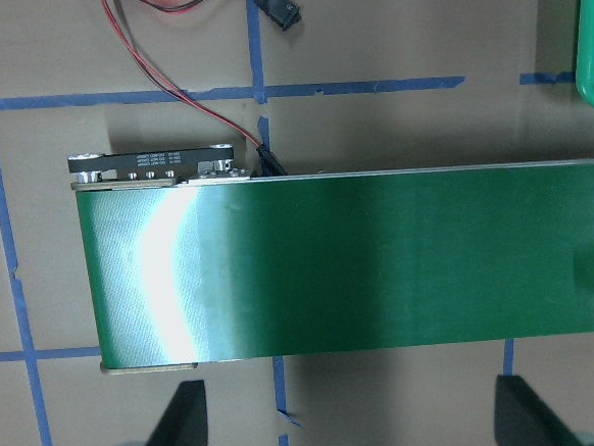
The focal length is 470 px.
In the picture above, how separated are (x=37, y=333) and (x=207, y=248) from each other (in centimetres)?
22.0

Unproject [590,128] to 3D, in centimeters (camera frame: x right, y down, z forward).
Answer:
(27.7, -9.0, 43.7)

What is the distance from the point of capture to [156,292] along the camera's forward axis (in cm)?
38.3

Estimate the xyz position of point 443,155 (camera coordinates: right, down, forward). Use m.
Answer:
(0.137, -0.063, 0.439)

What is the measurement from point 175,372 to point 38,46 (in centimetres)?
32.4

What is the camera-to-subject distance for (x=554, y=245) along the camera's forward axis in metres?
0.39

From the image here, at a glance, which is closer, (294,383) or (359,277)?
(359,277)

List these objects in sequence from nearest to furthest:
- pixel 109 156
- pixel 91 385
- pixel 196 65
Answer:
pixel 109 156 → pixel 196 65 → pixel 91 385

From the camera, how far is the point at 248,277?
0.38 m

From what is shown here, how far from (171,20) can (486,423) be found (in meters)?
0.51

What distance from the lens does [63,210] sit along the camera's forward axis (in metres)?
0.44

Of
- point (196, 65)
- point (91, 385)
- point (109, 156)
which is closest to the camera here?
point (109, 156)

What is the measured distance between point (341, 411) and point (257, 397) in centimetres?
8.9

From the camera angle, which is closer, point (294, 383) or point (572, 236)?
point (572, 236)

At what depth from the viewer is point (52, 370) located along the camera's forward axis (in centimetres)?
47.6

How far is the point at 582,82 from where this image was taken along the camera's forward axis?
1.323ft

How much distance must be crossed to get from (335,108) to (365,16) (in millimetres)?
82

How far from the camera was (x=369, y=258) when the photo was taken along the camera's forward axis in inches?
15.03

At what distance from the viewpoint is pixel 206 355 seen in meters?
0.40

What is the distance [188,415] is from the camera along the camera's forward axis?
126mm

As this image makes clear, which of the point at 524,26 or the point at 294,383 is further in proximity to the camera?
the point at 294,383

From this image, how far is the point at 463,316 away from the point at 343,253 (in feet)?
0.39

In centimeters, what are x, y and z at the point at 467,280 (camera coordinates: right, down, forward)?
(14.2, 4.7, 38.9)
